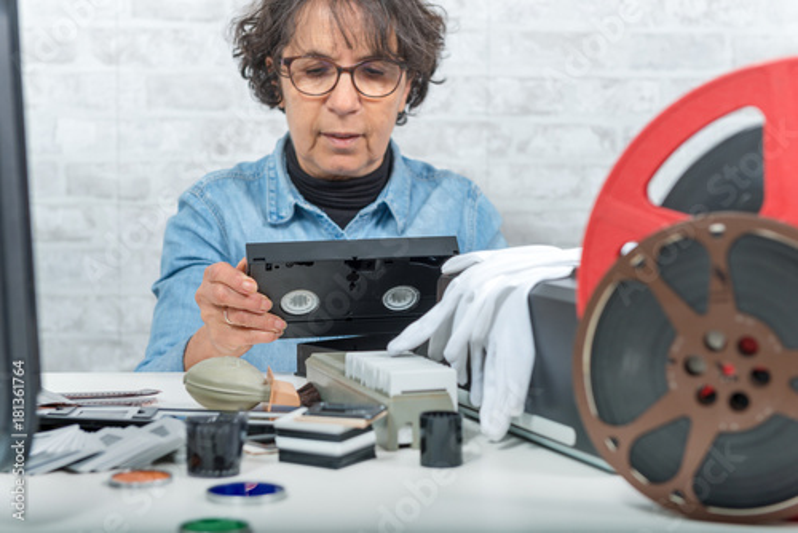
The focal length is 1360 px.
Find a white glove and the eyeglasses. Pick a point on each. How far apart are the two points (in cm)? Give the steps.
White glove: pixel (490, 324), depth ~ 110.7 cm
Eyeglasses: pixel (332, 72), depth ~ 171.3 cm
Gap in the image plane ~ 33.1 cm
Depth gap = 171.3 - 110.7 = 60.6 cm
Total distance = sqrt(gap in the image plane**2 + depth gap**2) = sqrt(33.1**2 + 60.6**2) = 69.1 cm
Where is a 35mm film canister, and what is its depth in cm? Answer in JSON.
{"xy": [441, 439], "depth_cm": 101.7}
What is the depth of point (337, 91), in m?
1.703
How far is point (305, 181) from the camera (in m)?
1.833
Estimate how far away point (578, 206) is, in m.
2.077
